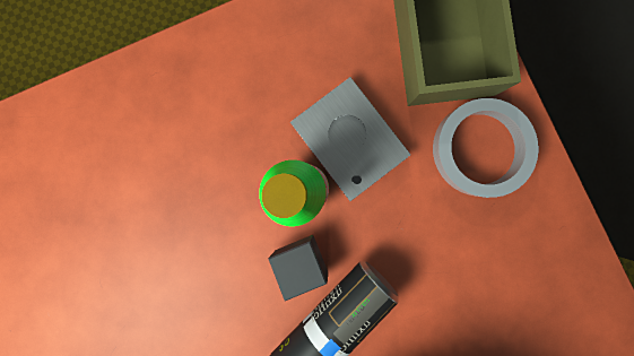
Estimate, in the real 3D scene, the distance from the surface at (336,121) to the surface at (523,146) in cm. 19.5 centimetres
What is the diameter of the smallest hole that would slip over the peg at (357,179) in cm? 0.8 centimetres
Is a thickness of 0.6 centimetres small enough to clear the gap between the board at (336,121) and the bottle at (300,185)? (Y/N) N
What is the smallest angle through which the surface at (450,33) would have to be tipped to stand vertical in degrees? 90 deg
